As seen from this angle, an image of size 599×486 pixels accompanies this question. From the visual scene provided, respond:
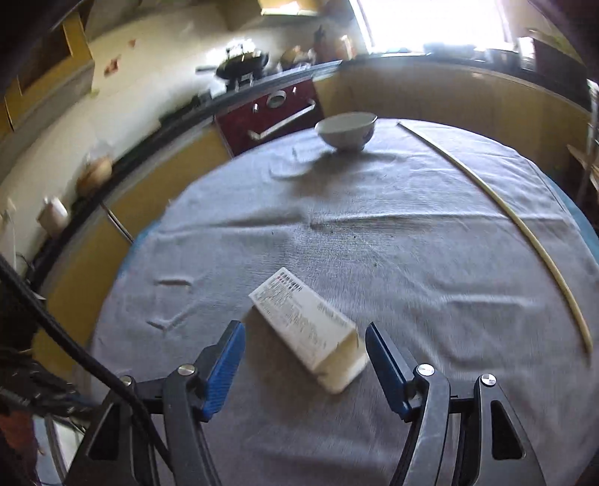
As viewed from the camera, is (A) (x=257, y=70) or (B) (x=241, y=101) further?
(A) (x=257, y=70)

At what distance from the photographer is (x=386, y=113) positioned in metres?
1.092

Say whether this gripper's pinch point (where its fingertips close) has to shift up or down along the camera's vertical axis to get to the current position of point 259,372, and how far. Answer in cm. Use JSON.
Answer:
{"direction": "down", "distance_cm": 5.6}

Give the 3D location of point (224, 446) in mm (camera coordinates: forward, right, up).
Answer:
(137, -65, -152)

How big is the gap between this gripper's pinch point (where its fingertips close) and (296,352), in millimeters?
43

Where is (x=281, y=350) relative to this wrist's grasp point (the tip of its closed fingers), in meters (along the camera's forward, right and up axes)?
(0.057, -0.020, -0.037)

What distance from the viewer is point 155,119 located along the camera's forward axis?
2.714 ft

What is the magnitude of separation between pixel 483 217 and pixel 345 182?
20.0cm

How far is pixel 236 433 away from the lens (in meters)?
0.144

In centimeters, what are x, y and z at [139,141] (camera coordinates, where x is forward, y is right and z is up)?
(80.9, -81.8, 61.4)

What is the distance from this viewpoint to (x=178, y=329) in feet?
0.770

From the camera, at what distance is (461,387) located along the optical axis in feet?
0.211

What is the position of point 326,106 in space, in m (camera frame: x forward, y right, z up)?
(1.004, 0.121, 0.831)

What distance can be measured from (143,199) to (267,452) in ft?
2.126

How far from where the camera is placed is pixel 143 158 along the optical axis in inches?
18.38

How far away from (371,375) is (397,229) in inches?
6.08

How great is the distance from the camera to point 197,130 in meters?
0.564

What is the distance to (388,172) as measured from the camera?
0.309 meters

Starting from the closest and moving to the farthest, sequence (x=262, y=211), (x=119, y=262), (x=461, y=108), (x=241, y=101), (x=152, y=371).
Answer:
(x=152, y=371)
(x=262, y=211)
(x=119, y=262)
(x=241, y=101)
(x=461, y=108)

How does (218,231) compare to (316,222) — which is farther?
(218,231)

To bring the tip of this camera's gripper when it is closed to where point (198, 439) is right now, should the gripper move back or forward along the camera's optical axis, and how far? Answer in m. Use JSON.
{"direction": "back", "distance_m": 0.085}

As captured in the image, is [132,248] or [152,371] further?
[132,248]

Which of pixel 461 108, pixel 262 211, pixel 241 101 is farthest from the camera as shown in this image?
pixel 461 108

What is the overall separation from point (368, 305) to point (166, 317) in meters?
0.242

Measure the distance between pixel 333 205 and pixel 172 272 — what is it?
0.257 metres

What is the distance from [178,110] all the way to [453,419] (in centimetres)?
111.9

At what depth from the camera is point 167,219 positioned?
44.7cm
